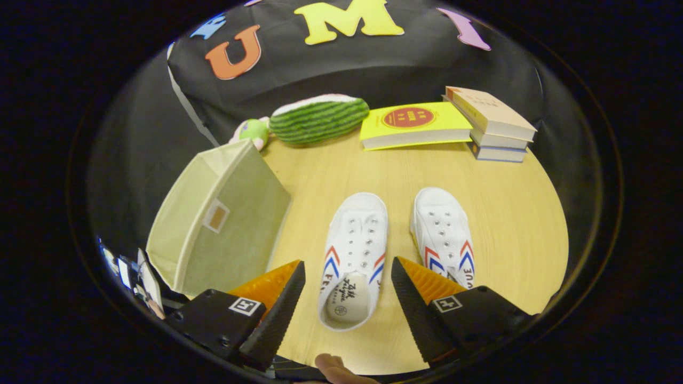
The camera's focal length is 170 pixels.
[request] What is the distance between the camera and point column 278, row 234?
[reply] Approximately 30.5 cm.
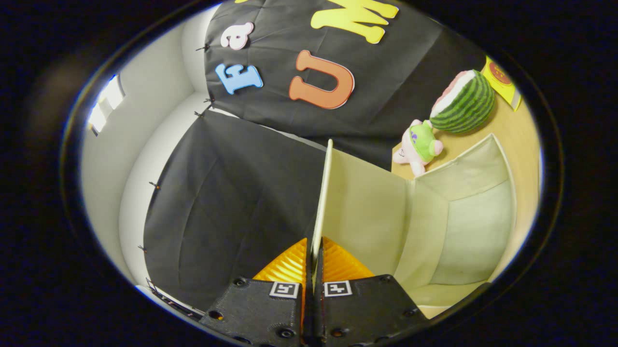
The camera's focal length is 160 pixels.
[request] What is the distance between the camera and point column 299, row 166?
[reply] Approximately 96.6 cm.
